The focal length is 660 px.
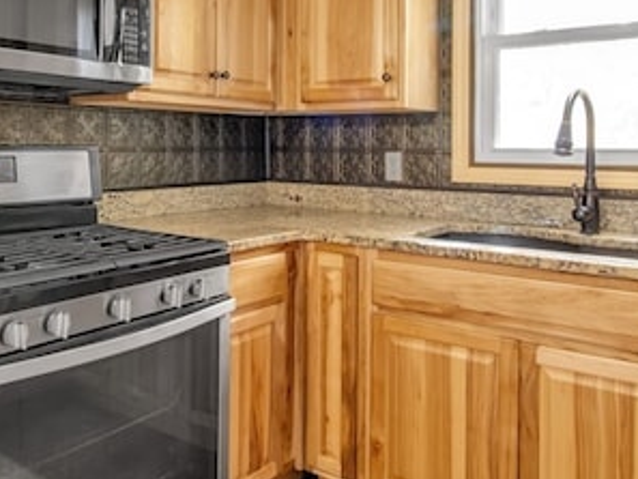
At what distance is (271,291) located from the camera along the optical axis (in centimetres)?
215

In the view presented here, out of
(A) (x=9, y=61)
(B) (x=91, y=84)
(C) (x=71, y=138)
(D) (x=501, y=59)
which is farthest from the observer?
(D) (x=501, y=59)

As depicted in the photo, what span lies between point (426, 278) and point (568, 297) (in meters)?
0.39

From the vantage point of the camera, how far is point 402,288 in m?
2.07

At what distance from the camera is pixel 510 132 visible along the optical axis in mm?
2575

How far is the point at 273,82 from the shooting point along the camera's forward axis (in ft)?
8.51

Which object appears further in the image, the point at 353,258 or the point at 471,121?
the point at 471,121

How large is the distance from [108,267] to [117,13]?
745mm

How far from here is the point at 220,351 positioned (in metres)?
1.82

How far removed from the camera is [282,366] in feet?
7.33

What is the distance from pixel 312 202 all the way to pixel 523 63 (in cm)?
104

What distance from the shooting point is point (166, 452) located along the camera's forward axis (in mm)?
1691

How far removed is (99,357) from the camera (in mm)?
1434

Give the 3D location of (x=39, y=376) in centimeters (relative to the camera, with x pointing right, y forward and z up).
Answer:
(-57, 133, -28)

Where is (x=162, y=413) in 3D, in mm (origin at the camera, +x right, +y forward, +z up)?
(-397, 1672, -428)

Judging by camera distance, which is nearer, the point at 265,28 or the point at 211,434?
the point at 211,434

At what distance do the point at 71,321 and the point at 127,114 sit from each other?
1.19m

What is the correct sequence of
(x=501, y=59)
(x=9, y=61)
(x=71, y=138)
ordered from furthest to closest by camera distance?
(x=501, y=59)
(x=71, y=138)
(x=9, y=61)

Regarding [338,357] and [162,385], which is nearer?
[162,385]

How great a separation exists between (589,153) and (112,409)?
66.2 inches

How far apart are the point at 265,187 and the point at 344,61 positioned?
0.80 metres

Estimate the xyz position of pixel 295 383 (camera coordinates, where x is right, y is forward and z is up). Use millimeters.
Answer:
(-89, 2293, -476)

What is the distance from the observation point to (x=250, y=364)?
2.09 meters
